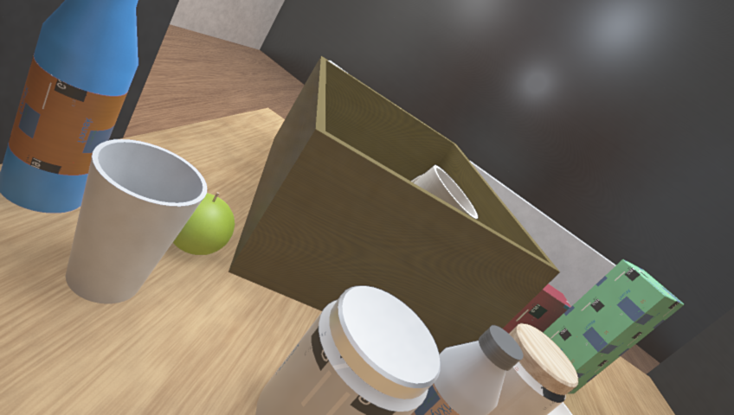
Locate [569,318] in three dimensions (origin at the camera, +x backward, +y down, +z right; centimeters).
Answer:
(-58.5, 16.0, 29.2)

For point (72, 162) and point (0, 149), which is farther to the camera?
point (0, 149)

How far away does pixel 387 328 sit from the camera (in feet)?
0.88

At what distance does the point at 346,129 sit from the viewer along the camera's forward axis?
2.436 feet

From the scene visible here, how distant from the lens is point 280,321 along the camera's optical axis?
386mm

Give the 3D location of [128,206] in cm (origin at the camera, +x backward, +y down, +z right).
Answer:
(-24.9, -0.1, -14.6)

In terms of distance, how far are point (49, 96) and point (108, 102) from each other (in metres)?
0.04

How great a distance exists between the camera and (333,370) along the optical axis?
0.793 feet

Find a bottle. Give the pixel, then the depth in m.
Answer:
(472, 375), 0.293 m

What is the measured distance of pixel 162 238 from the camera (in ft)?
0.91

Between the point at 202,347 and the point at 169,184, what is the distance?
0.423ft

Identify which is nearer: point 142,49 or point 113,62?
point 113,62

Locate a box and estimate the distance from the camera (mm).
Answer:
[611, 320], 543 mm

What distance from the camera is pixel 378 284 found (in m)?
0.42

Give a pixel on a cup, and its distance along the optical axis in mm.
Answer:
(129, 220), 255 mm

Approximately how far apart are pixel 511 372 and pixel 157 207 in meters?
0.30

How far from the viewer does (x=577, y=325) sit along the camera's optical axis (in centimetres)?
57.4

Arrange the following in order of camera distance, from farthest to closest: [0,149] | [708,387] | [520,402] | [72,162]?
[708,387]
[0,149]
[520,402]
[72,162]

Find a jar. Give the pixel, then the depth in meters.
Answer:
(356, 361), 0.237 meters

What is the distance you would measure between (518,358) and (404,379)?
0.10 meters

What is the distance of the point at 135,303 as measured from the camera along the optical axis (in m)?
0.31
